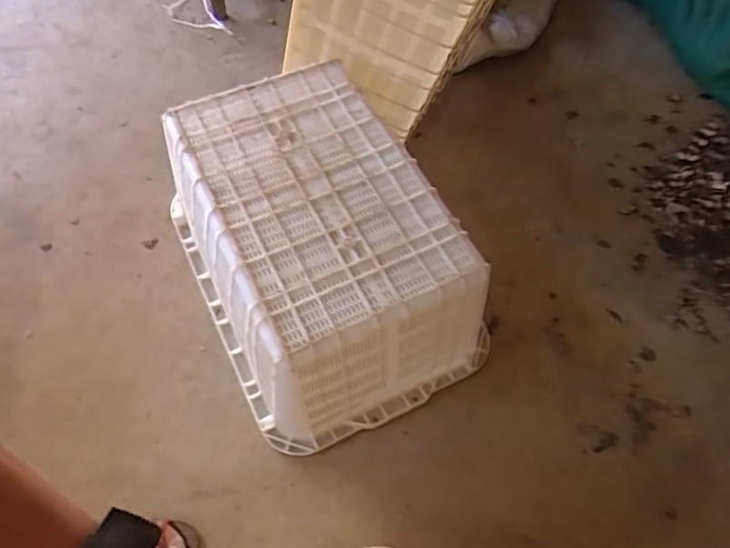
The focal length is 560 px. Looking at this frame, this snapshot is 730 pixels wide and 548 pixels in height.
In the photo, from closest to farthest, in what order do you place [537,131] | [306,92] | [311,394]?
[311,394]
[306,92]
[537,131]

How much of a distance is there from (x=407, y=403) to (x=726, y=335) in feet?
2.070

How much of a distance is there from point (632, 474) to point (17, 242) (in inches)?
48.94

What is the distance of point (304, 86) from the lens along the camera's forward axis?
984 mm

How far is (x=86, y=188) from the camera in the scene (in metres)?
1.187

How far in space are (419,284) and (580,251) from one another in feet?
1.711

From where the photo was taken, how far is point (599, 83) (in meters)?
1.394

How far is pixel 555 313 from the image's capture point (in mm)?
1089

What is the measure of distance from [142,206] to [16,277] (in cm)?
27.3

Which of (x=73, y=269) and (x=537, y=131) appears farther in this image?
(x=537, y=131)

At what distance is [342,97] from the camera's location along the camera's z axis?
97.3 cm

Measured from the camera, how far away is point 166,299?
42.10 inches

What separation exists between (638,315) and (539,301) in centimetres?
18.9

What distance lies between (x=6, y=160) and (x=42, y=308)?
40.8cm

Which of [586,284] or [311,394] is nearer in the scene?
[311,394]

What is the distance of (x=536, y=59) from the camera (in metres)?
1.422

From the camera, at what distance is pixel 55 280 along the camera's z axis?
1.090 m

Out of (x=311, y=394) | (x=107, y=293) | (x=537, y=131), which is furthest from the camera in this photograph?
(x=537, y=131)

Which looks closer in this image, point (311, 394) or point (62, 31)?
point (311, 394)

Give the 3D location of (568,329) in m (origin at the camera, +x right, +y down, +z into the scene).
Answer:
(0.392, 0.107, 1.073)

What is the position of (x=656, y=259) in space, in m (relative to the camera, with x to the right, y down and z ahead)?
(0.600, -0.031, 1.148)

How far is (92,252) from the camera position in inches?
43.88

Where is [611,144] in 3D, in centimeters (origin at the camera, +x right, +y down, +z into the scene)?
(57.7, -30.3, 130.7)
